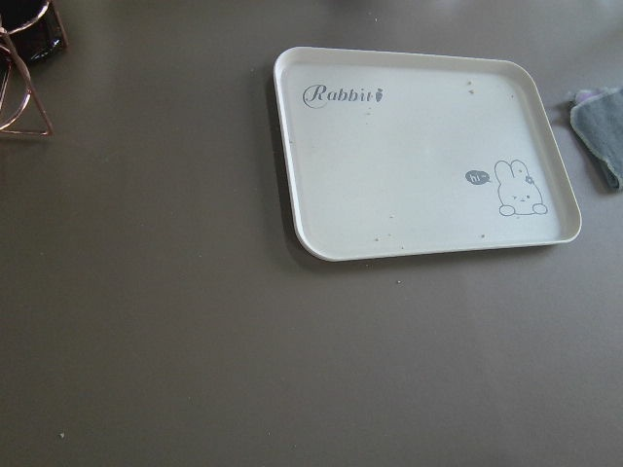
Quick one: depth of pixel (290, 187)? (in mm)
396 mm
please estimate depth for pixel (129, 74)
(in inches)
15.9 in
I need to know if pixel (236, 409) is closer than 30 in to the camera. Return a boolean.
true
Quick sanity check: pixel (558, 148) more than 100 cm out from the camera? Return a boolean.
false
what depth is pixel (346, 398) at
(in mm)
358 mm
